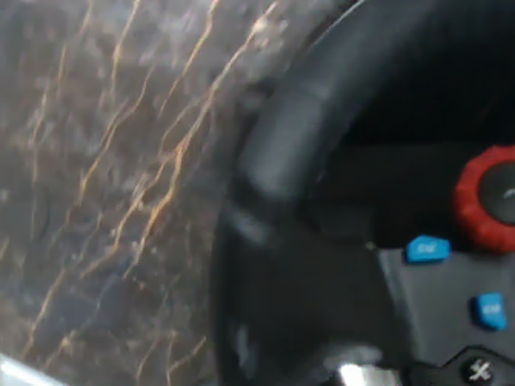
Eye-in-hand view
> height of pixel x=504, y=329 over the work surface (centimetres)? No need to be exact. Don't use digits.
Seventeen centimetres
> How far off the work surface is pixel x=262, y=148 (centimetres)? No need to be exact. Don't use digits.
Fourteen centimetres
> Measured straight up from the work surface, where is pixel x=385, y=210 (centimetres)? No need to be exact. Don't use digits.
Nine centimetres
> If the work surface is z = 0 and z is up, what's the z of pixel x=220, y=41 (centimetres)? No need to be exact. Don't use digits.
Zero centimetres
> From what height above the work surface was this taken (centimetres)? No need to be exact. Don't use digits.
Thirty-six centimetres
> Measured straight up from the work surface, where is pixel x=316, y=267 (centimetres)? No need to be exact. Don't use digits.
Seventeen centimetres
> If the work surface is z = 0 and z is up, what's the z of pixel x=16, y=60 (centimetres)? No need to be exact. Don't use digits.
Zero centimetres
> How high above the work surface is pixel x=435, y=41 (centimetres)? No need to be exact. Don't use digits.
Eleven centimetres
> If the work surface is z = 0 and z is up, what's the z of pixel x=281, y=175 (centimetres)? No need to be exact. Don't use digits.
Fifteen centimetres
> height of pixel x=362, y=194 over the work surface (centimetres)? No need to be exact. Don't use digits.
Seven centimetres
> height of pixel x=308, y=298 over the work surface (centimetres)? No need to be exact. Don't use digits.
Eighteen centimetres
